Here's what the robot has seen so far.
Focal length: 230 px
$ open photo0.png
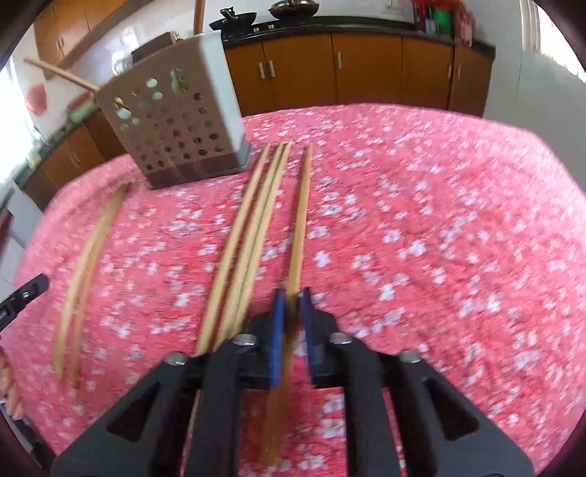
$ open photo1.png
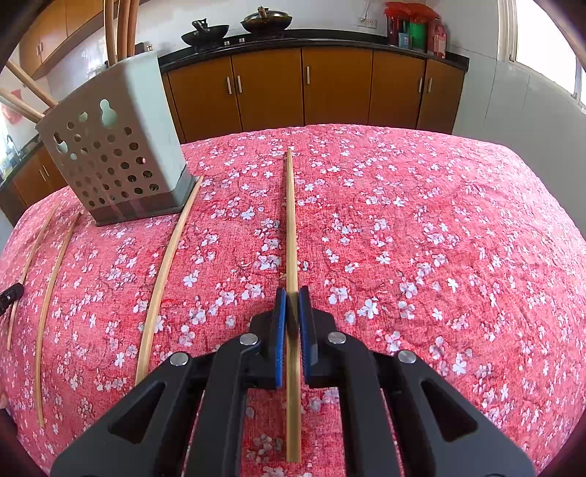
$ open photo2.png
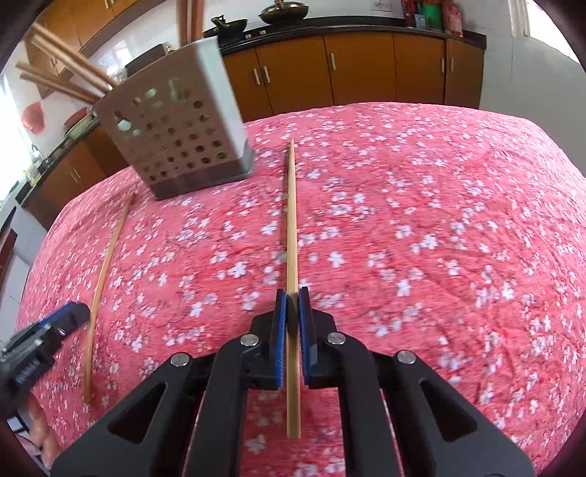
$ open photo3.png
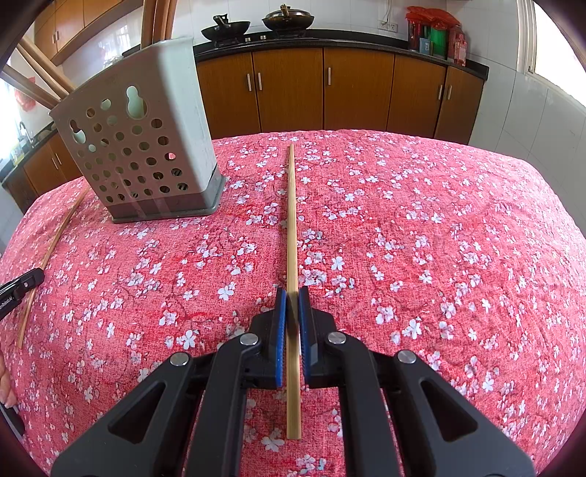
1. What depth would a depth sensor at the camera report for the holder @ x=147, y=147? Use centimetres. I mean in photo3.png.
~12.8 cm
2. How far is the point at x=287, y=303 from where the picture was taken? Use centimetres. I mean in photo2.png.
~11.9 cm
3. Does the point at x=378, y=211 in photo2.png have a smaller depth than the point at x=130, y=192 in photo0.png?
yes
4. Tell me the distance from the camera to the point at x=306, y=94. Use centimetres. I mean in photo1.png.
~109.5 cm
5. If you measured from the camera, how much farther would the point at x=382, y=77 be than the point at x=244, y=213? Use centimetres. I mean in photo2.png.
~82.6 cm
